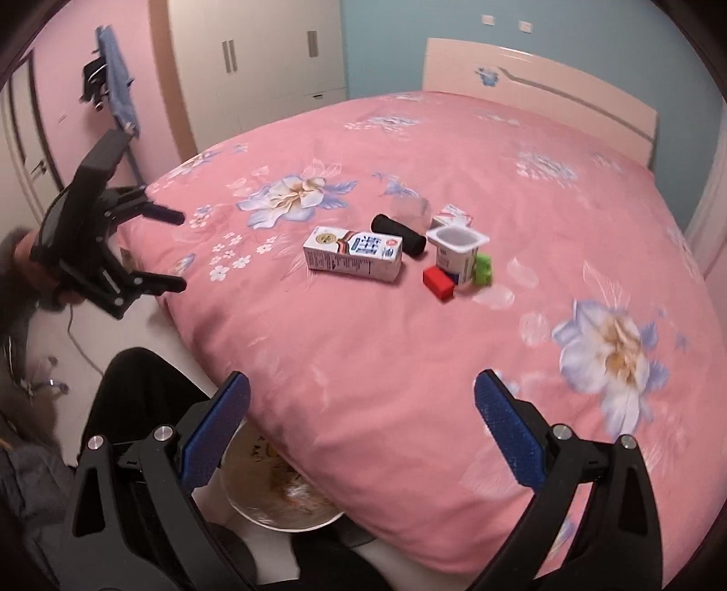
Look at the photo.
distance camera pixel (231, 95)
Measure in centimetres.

143.2 centimetres

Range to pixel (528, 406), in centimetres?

8.1 centimetres

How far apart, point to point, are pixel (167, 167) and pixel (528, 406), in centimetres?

265.4 centimetres

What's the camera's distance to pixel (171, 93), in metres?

1.330 metres

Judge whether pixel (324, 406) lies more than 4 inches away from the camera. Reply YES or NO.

YES

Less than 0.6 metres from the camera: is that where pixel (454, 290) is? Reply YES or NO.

YES

